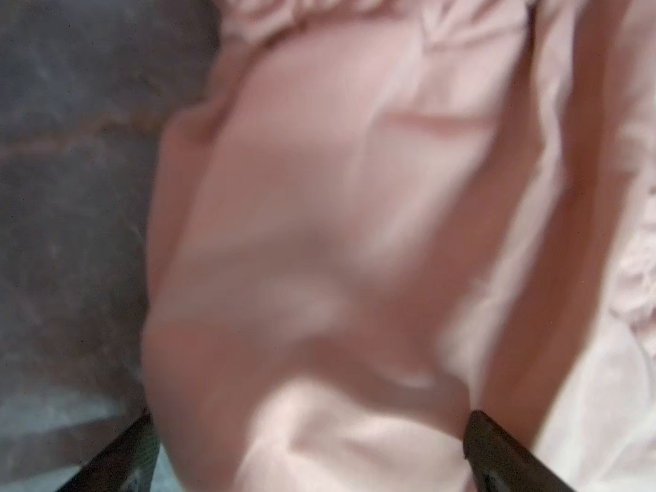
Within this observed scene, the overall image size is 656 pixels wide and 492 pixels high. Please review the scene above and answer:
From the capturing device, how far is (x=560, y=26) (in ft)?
0.280

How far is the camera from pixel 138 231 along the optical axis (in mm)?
84

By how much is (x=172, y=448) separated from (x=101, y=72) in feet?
0.312

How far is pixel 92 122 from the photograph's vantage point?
0.076 metres

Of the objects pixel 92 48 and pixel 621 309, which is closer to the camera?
pixel 92 48

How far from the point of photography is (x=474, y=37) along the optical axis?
0.081 m

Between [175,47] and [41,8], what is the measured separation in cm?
2.9

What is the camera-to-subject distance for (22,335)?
78 millimetres

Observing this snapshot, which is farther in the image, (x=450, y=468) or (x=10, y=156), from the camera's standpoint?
(x=450, y=468)

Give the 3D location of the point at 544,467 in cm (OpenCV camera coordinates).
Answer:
(4.9, 4.7, 7.2)

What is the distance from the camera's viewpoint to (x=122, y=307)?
0.085 metres

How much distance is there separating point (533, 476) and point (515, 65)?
9.2 cm

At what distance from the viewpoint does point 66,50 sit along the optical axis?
0.072 meters

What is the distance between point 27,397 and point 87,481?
0.035 metres

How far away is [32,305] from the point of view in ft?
0.254

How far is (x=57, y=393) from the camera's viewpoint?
8.3cm

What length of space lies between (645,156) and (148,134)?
0.437 feet

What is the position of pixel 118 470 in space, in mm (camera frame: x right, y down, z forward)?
(-51, 51, 71)

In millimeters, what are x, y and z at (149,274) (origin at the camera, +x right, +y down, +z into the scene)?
(-49, 7, 82)

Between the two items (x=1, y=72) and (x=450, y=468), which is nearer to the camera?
(x=1, y=72)
